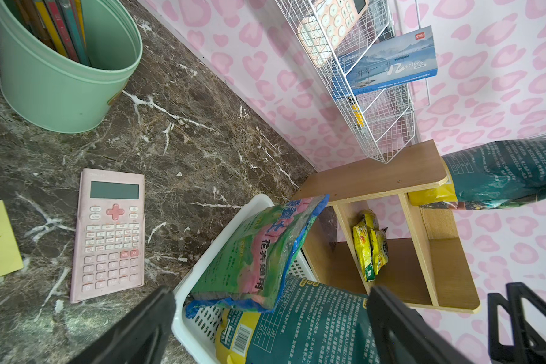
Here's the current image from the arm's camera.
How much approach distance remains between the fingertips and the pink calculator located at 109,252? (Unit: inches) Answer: About 5.9 in, forward only.
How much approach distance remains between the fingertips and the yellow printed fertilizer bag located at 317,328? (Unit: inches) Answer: About 3.3 in, forward only.
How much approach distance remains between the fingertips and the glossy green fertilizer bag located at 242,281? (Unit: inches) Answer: About 4.1 in, forward only.
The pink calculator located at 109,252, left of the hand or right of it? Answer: Left, as far as I can tell.
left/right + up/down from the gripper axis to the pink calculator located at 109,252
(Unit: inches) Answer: To center the pink calculator located at 109,252 on the tool axis, the gripper moves 8.8 in left and 4.9 in down.
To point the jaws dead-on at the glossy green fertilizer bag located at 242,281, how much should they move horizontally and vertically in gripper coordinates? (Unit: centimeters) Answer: The sideways and vertical offset from the gripper's axis to the glossy green fertilizer bag located at 242,281 is 3.4 cm left and 12.4 cm down.
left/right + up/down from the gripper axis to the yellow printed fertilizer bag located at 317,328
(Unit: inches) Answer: The gripper should go 2.2 in right and 6.9 in down.
